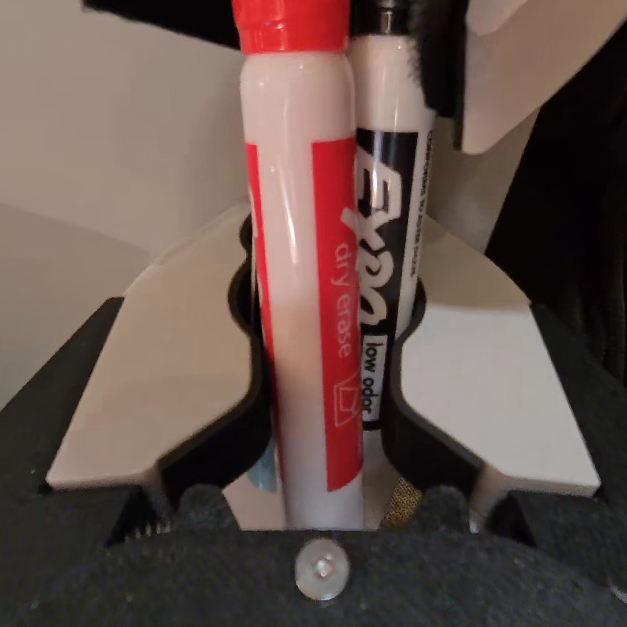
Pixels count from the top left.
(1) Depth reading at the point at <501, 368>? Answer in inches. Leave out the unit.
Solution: 3.1
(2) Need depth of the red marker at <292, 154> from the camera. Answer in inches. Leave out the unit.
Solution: 2.5
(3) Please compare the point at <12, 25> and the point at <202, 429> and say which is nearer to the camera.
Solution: point at <202, 429>
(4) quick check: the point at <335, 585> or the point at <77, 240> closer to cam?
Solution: point at <335, 585>
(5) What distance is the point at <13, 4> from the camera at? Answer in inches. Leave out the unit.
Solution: 5.0
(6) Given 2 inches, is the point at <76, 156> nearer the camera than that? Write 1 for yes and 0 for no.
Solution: 0
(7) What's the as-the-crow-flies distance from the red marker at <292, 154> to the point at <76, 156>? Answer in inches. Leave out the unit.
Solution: 4.3
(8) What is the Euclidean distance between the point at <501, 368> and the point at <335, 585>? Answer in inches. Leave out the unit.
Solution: 1.7
